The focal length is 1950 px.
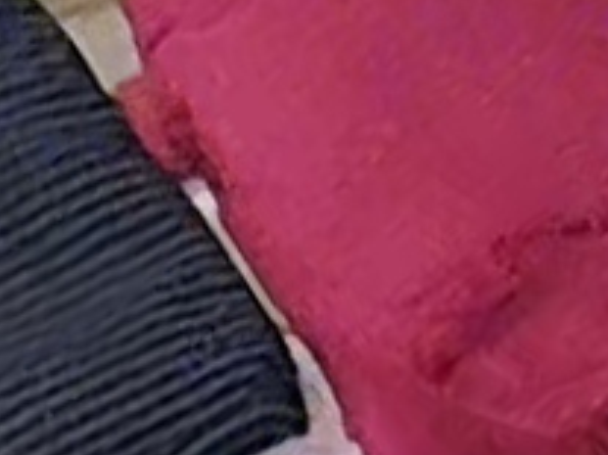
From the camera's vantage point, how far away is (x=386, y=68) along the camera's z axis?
705 millimetres

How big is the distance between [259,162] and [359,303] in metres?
0.080

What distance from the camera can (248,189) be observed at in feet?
2.287

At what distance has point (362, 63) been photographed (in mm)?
709

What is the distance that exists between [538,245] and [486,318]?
0.113 feet

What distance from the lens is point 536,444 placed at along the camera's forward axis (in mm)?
630

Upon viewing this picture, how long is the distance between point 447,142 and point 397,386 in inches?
4.03

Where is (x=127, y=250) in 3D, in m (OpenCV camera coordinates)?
(-0.059, 0.008, 0.670)

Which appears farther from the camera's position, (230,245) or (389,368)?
(230,245)

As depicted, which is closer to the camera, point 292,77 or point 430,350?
point 430,350

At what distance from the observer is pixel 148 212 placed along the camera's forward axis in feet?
2.214

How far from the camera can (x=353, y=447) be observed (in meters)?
0.649

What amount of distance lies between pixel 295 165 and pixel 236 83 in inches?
1.75

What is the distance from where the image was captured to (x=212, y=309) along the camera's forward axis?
0.662 m

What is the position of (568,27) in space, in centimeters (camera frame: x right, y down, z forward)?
(9.6, -7.3, 70.2)

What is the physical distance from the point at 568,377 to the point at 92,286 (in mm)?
163

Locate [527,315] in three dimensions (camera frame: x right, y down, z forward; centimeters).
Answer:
(7.1, 2.8, 61.6)

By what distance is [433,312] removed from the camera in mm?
629

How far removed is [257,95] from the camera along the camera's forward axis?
0.714 metres
